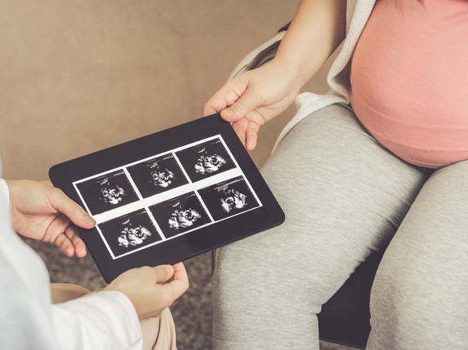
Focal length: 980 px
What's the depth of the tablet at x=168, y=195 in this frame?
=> 122.7 centimeters
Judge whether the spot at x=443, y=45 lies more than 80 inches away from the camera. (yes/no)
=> No
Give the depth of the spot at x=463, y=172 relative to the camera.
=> 122.8 centimeters
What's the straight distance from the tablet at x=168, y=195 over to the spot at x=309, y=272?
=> 20.0 centimeters
